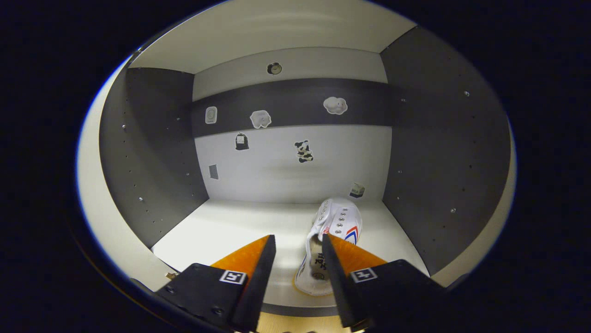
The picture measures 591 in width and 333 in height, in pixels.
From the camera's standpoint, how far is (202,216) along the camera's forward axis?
0.298 meters

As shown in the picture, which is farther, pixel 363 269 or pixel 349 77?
pixel 349 77

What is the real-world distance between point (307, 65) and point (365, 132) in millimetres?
214

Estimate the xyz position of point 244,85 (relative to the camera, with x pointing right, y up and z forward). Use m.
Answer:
(-0.120, 0.221, 0.278)

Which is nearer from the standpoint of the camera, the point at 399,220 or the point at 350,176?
the point at 399,220

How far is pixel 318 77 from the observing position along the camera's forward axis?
0.856 feet

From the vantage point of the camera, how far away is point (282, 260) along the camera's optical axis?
7.36 inches

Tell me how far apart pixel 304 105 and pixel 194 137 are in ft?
1.007

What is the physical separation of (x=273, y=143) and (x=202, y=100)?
24.7 centimetres

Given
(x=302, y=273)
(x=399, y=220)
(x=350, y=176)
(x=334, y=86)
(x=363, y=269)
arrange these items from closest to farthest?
(x=363, y=269) → (x=302, y=273) → (x=399, y=220) → (x=334, y=86) → (x=350, y=176)

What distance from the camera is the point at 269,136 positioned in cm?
31.8

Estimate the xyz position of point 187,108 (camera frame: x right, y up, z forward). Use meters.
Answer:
(-0.293, 0.187, 0.286)

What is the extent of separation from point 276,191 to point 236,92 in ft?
0.960

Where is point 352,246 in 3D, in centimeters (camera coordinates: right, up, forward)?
(5.0, -7.7, 11.0)

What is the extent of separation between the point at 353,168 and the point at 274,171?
0.186m

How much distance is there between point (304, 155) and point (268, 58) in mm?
283

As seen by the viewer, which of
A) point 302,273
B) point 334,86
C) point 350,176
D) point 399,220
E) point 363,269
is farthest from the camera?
point 350,176

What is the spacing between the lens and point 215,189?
1.248 ft

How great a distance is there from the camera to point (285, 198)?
1.204 feet

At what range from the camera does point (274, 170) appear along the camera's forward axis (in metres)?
0.345

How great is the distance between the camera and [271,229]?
0.268 meters

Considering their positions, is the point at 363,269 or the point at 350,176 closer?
the point at 363,269

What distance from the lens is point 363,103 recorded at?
27.2 cm
